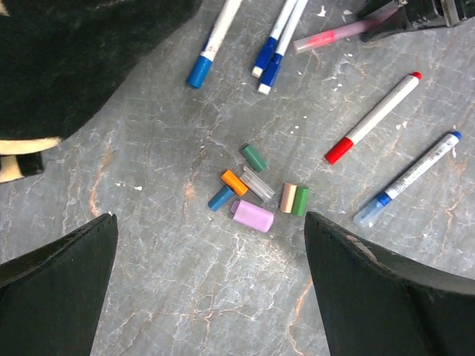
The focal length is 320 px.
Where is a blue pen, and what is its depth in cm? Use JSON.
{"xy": [364, 219], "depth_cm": 33.8}
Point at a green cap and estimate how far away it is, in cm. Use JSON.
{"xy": [253, 157], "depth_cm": 33.9}
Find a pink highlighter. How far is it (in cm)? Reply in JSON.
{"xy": [358, 27], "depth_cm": 32.1}
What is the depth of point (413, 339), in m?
0.07
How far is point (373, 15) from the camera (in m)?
0.32
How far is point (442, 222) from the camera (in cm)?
33.9
